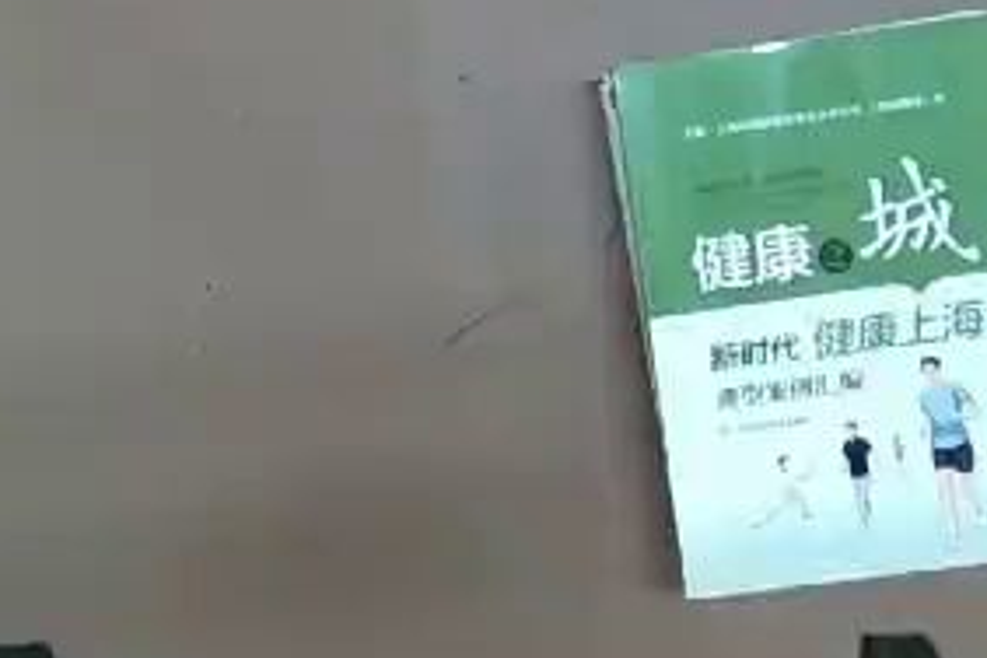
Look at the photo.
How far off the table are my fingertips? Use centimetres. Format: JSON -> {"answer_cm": 48.4}
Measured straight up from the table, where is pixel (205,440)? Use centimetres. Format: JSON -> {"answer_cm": 0.0}
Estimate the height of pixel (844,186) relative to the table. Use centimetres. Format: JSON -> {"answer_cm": 4.1}
